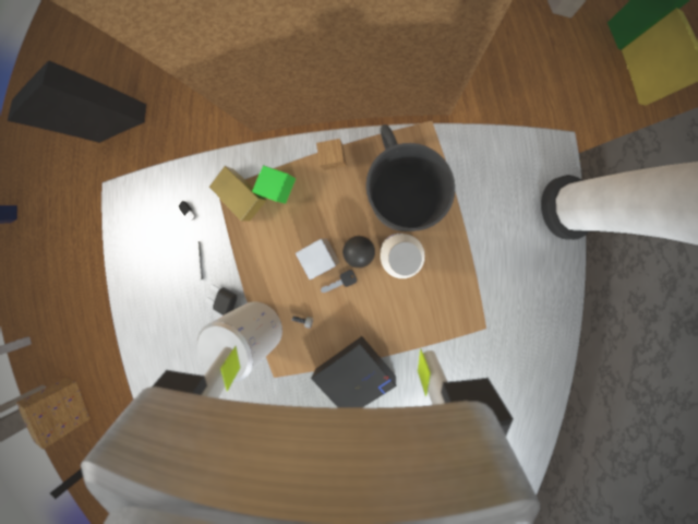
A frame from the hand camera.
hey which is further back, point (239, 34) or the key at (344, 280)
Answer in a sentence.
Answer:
Comparing how far point (239, 34) and the key at (344, 280) are from the camera, the farther is point (239, 34).
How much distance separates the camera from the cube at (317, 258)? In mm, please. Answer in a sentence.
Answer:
The photo places the cube at (317, 258) at a depth of 353 mm.
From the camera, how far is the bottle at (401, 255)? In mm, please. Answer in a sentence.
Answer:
The photo places the bottle at (401, 255) at a depth of 260 mm.
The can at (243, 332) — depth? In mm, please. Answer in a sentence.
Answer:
The distance from the camera to the can at (243, 332) is 305 mm.
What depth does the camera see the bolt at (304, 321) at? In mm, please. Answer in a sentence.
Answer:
The scene depth at the bolt at (304, 321) is 389 mm.
